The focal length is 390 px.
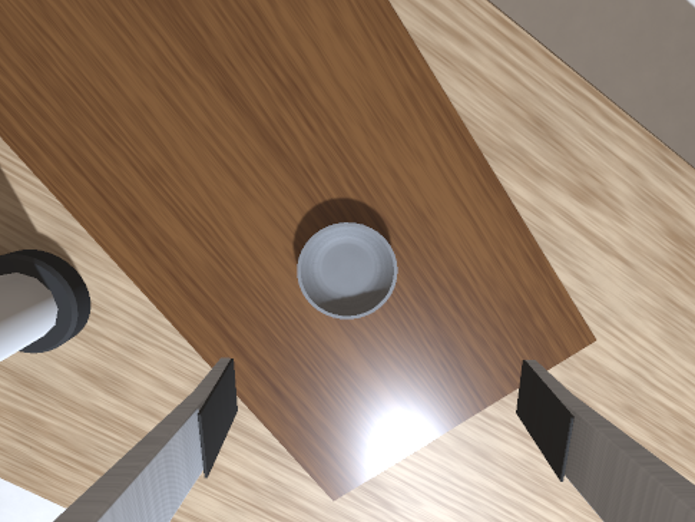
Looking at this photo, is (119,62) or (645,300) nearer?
(119,62)

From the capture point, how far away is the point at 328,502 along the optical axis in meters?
0.412

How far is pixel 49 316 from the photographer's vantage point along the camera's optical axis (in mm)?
323

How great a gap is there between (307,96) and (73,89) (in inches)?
7.22

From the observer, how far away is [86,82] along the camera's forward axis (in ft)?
1.007

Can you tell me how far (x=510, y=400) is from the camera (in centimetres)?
38.6

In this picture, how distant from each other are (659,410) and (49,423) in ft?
1.986

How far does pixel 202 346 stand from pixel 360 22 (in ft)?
1.004

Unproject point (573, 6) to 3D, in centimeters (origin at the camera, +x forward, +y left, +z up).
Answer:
(90.4, -52.1, 58.5)

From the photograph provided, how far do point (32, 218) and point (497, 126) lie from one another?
39.9cm

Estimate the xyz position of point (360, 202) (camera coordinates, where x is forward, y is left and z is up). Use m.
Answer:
(0.334, -0.011, 0.049)

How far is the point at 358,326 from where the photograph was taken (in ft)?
1.187

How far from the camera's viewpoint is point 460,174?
0.330 m

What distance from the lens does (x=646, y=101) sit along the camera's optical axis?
95.7 centimetres

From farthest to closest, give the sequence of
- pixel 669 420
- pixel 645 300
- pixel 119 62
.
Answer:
pixel 669 420, pixel 645 300, pixel 119 62

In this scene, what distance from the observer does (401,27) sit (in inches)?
11.87

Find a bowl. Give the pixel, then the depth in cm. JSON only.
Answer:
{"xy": [347, 270], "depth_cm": 34.4}

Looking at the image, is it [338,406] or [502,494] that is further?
[502,494]
